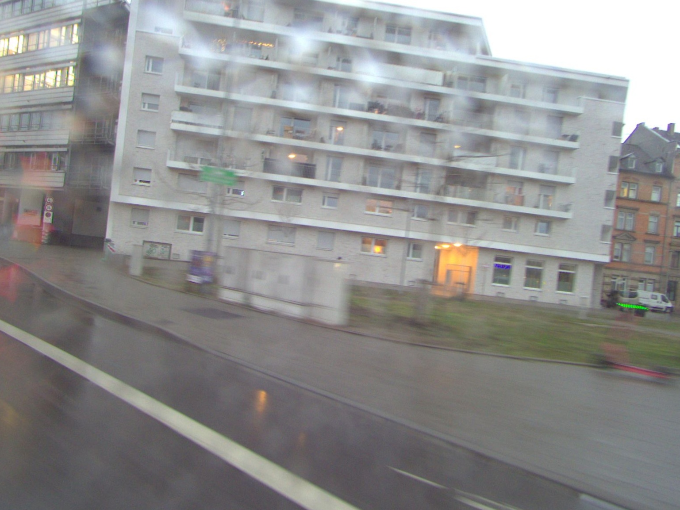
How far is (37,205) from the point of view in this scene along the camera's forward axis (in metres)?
39.2

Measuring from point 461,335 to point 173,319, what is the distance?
612 cm

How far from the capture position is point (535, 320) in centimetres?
1703

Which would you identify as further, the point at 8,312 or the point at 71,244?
the point at 71,244

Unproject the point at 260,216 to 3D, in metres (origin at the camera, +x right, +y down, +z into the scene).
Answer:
(-6.16, -2.82, 33.87)

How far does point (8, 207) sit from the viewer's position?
3792 cm

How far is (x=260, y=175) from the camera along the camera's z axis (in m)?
33.4

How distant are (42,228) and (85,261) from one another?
23.1 m

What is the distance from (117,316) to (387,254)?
93.1ft

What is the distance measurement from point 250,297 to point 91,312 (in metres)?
3.53

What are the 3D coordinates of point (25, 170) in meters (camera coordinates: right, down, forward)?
(-26.42, -6.83, 36.24)

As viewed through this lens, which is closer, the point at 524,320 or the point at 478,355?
the point at 478,355

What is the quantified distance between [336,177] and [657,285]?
1744 inches

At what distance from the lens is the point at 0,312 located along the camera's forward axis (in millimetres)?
7404

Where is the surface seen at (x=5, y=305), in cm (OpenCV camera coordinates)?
(-636, 93, 816)

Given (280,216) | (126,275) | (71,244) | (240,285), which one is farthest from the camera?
(71,244)

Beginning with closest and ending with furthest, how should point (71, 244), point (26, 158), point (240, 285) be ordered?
1. point (240, 285)
2. point (26, 158)
3. point (71, 244)

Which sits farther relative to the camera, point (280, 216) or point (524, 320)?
point (280, 216)

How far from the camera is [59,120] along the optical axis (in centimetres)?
3485

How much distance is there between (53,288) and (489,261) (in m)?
31.7

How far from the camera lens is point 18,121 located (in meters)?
37.1

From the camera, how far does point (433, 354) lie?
24.9 feet

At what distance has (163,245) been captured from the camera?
110 ft
